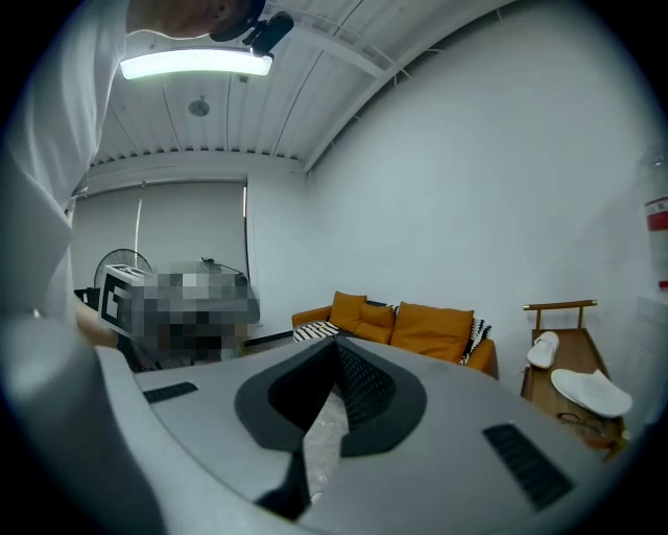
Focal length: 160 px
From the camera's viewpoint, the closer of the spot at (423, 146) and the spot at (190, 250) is the spot at (423, 146).
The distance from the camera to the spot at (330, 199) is 7 feet.
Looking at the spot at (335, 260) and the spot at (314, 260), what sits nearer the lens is the spot at (335, 260).
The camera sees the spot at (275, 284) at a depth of 8 feet.
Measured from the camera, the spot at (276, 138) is 7 feet away.
